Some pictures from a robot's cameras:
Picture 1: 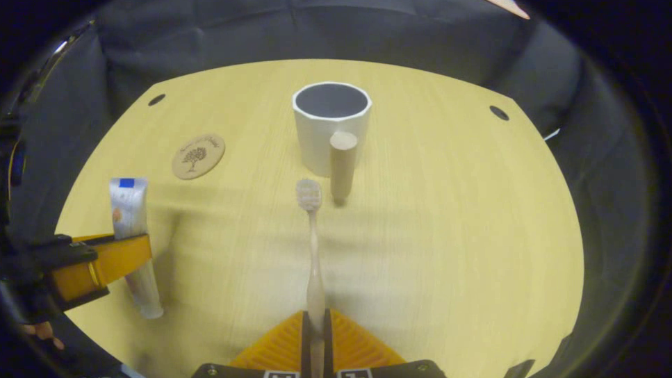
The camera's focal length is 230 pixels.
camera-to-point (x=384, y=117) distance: 34.7 cm.
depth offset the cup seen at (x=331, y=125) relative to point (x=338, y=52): -31.8 cm.
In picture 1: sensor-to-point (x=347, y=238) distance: 23.5 cm.
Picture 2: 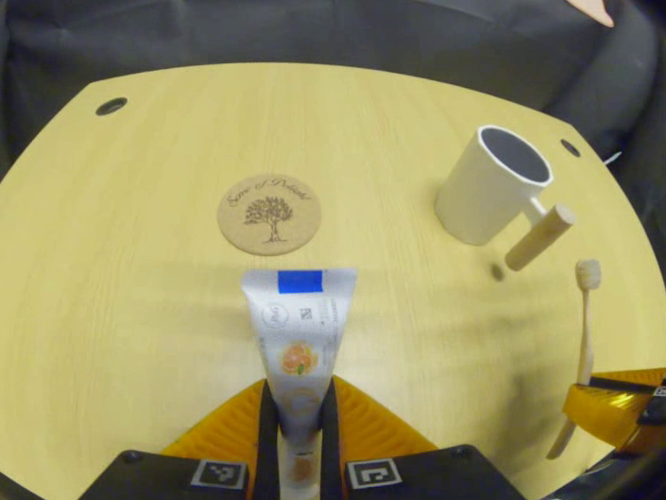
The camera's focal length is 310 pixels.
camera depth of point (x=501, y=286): 26.6 cm.
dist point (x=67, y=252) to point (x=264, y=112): 32.4 cm.
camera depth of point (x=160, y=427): 16.3 cm.
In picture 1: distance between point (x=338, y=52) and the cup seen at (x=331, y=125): 48.9 cm.
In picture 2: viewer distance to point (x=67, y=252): 22.6 cm.
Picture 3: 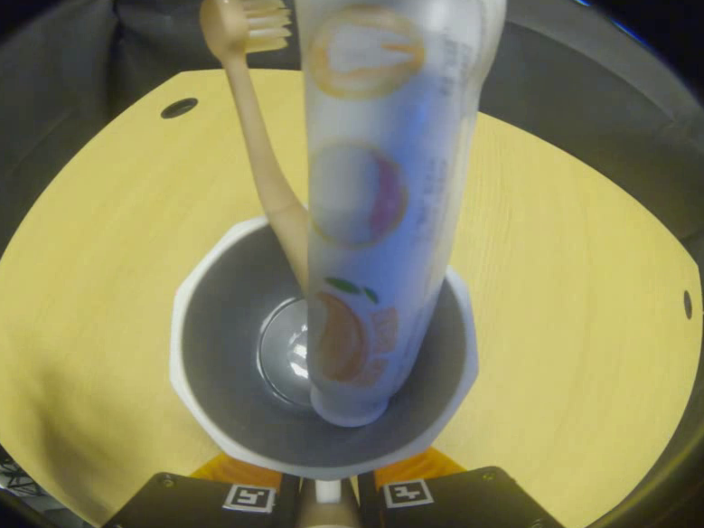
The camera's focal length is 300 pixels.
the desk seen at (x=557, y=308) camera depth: 23.4 cm.
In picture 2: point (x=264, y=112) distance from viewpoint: 37.4 cm.
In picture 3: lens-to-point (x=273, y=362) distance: 11.3 cm.
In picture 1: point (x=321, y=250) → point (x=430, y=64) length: 60.2 cm.
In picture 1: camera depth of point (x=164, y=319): 16.4 cm.
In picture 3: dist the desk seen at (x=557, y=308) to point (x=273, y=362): 26.8 cm.
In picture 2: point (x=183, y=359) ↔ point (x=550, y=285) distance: 37.1 cm.
